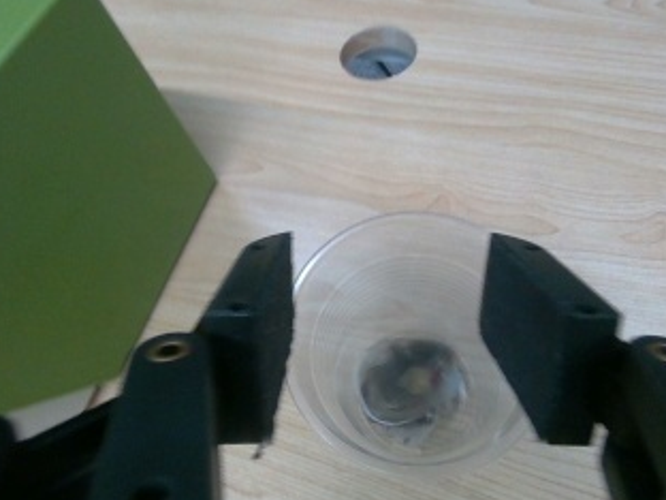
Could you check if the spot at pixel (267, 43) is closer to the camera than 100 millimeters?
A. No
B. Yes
A. No
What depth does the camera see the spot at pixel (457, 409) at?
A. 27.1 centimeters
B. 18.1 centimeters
B. 18.1 centimeters
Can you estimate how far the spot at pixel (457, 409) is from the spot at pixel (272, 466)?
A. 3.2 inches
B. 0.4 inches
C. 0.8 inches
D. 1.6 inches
A. 3.2 inches
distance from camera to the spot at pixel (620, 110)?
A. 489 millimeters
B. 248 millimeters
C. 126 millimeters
B. 248 millimeters
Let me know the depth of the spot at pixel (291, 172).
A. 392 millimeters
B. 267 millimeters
B. 267 millimeters
